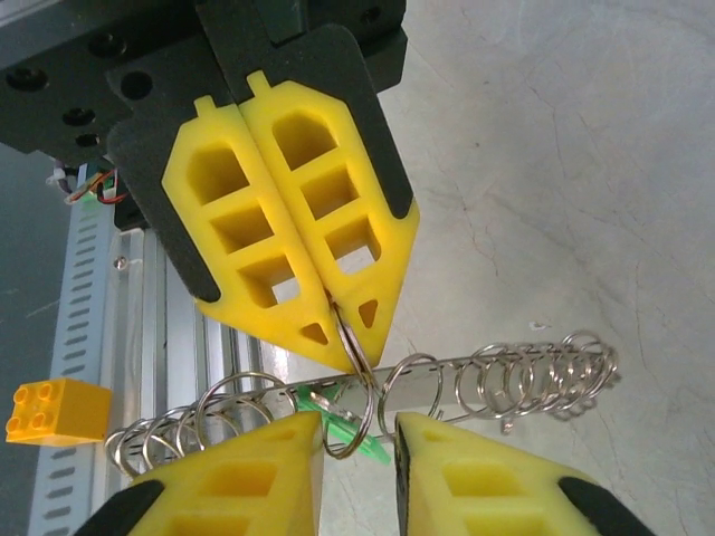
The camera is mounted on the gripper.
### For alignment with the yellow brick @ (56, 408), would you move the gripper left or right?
Left

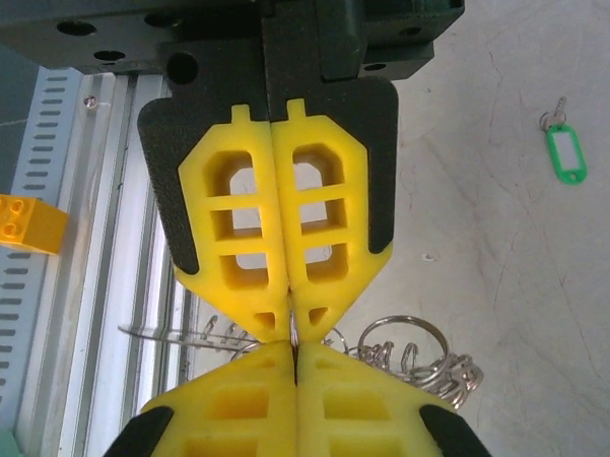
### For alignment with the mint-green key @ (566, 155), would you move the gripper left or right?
Right

